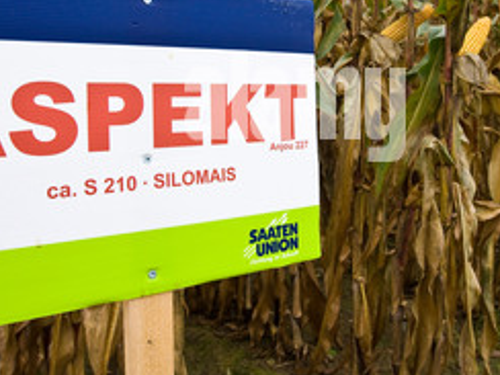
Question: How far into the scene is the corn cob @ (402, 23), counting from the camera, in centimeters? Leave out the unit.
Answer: 154.0

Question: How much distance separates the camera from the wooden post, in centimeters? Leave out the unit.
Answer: 99.4

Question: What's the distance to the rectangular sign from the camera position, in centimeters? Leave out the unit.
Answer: 92.1

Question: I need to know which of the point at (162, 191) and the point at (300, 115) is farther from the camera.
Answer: point at (300, 115)

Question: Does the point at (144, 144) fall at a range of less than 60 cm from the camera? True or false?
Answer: False

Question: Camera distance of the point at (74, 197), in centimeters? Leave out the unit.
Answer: 91.2

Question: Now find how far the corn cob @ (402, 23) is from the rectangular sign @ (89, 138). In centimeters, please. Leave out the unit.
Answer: 87.2

